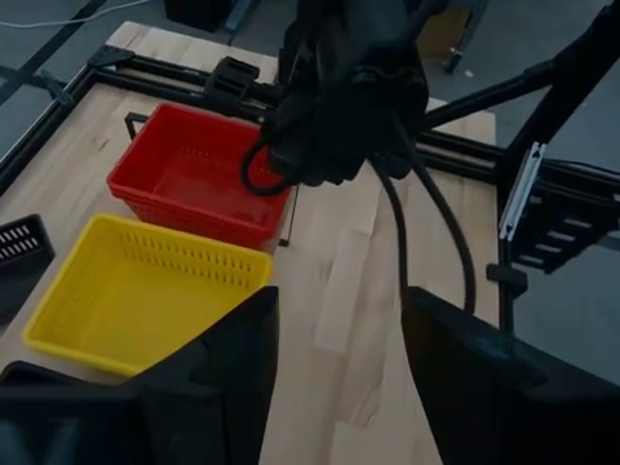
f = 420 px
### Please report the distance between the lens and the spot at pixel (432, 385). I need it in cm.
8.7 cm

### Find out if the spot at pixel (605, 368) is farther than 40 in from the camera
yes

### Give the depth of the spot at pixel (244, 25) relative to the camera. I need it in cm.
233.7 cm

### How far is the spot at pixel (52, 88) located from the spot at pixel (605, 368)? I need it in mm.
1768 mm

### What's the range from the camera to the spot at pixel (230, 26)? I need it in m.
2.254 m

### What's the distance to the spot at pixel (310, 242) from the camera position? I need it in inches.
24.1 in

